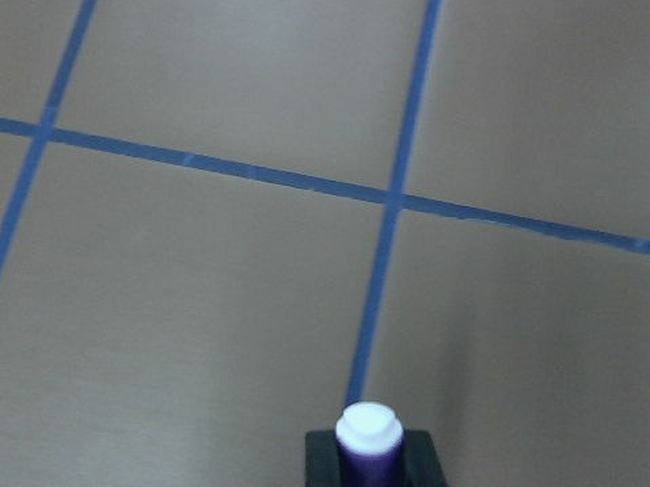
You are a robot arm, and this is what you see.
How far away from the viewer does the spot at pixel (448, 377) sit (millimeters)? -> Approximately 393 millimeters.
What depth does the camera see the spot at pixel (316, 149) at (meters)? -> Approximately 0.425 meters.
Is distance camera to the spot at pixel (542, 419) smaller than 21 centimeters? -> Nope.
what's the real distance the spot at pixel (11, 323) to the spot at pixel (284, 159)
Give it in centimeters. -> Approximately 20.2 centimeters.
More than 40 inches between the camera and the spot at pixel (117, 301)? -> Nope.
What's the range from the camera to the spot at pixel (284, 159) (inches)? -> Approximately 16.6 inches.
